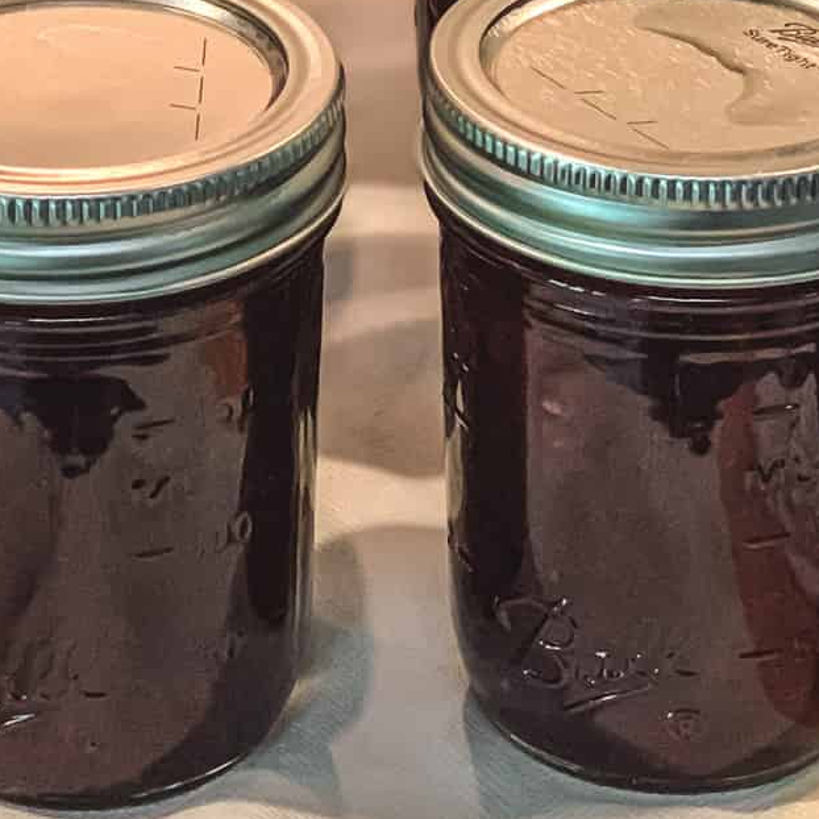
The glass mason jar at pixel [79, 361] appears at a camera distance of 566 mm.
Measured point to point, the glass mason jar at pixel [79, 361] and the glass jar body at pixel [677, 510] are 87 mm apart.
The depth at the canning jar lid at pixel [71, 131] is 574 mm.
The image puts the glass jar body at pixel [677, 510] at a depth of 584 mm.
The estimated distance from the canning jar lid at pixel [71, 131] to pixel [702, 396] is 94 mm.
